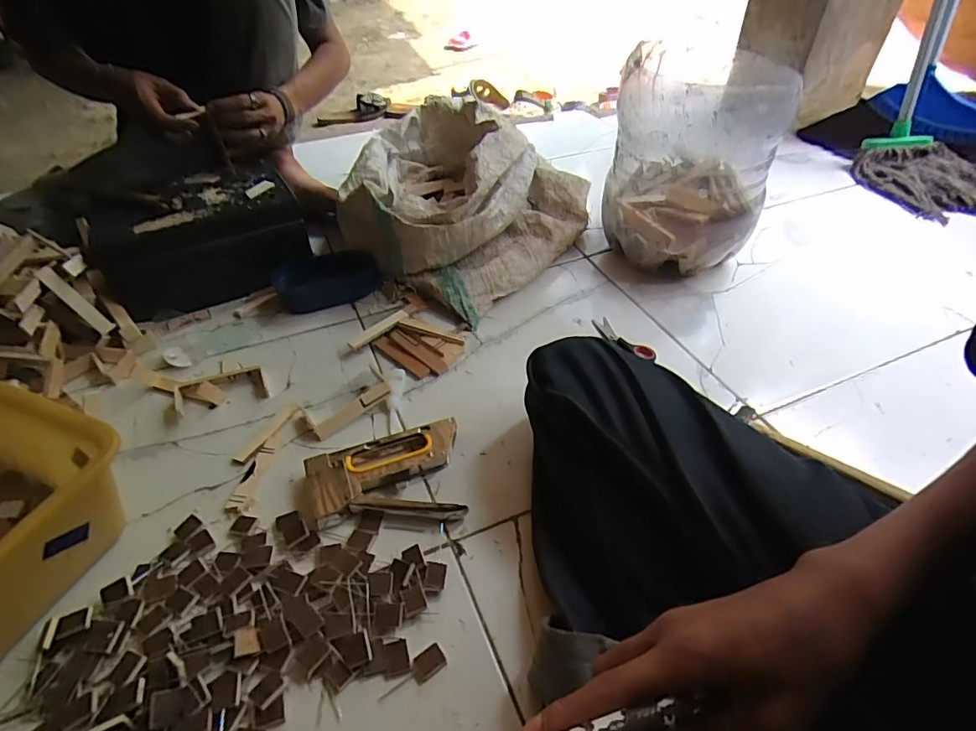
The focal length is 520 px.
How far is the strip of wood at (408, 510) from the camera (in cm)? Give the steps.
Edge pixels: (350, 502), (467, 513)
True size ≈ 11.9 cm
Apparent size = √((467 - 350)² + (513 - 502)²) = 118 px
Depth = focal length × true size / apparent size = 520 × 11.9 / 118 = 52.4 cm
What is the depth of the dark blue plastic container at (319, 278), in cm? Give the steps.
Edge pixels: (276, 292), (379, 269)
True size ≈ 16.5 cm
Apparent size = √((379 - 276)² + (292 - 269)²) = 106 px
Depth = focal length × true size / apparent size = 520 × 16.5 / 106 = 80.9 cm
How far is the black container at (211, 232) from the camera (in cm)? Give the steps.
Edge pixels: (93, 267), (297, 200)
True size ≈ 33.8 cm
Apparent size = √((297 - 93)² + (267 - 200)²) = 215 px
Depth = focal length × true size / apparent size = 520 × 33.8 / 215 = 81.7 cm
